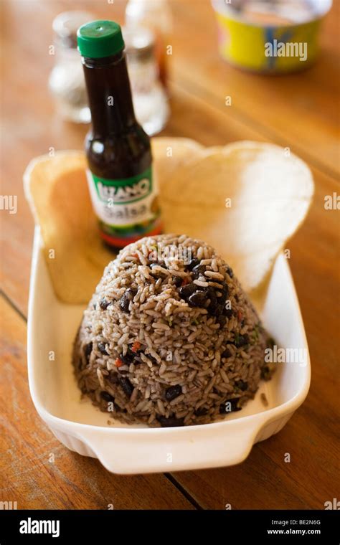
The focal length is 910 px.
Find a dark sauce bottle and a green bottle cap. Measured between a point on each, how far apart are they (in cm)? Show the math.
Dark sauce bottle: pixel (116, 141), depth ≈ 55.2 cm
Green bottle cap: pixel (100, 39), depth ≈ 49.9 cm
Gap in the image plane ≈ 4.8 cm
Depth gap = 55.2 - 49.9 = 5.3 cm
Total distance = sqrt(gap in the image plane^2 + depth gap^2) = sqrt(4.8^2 + 5.3^2) = 7.2 cm
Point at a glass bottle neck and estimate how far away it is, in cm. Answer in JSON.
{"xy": [109, 95], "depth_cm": 53.0}
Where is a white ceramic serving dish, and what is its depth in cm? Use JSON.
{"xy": [143, 438], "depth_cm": 44.6}
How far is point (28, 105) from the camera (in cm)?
75.4
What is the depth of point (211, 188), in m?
0.612
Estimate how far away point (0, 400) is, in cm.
52.8
